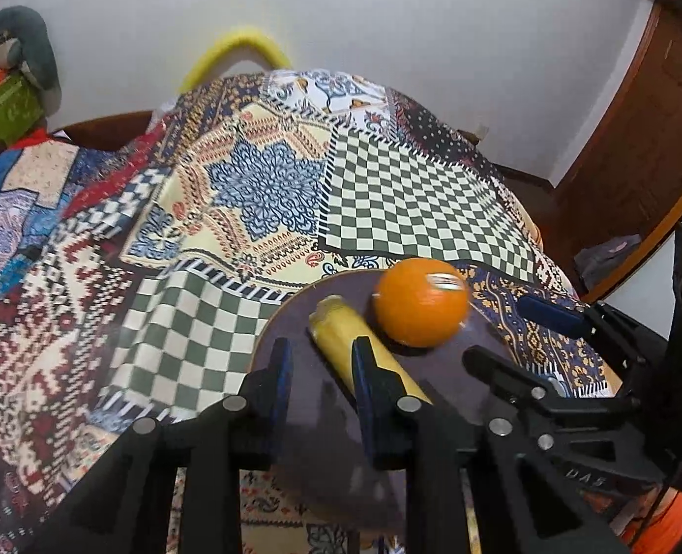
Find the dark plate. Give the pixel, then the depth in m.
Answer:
(325,425), 0.163 m

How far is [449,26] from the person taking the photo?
0.894 m

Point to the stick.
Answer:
(349, 337)

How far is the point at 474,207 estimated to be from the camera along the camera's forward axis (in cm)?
34.2

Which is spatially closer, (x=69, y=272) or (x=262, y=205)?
(x=69, y=272)

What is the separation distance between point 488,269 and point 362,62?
1.160m

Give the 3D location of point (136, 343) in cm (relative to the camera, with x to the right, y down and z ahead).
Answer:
(-11.8, 4.0, 14.4)

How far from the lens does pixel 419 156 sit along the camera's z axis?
1.274 ft

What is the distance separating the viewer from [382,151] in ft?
1.192

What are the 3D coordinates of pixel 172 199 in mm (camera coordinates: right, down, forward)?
(-143, -66, 223)

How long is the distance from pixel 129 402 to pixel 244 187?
0.210 m

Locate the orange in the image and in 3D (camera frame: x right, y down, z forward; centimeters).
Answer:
(421, 303), at (4.9, 1.6, 18.2)

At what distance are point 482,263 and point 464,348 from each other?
0.110m

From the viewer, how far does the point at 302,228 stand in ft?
0.889

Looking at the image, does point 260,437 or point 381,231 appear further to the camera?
point 381,231

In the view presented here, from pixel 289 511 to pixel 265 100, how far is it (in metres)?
0.394

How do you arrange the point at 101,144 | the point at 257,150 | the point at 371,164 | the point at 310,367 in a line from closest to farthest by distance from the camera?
the point at 310,367 < the point at 257,150 < the point at 371,164 < the point at 101,144

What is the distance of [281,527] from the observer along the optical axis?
4.69 inches

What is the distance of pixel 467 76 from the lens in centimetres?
112.0

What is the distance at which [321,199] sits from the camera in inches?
11.65
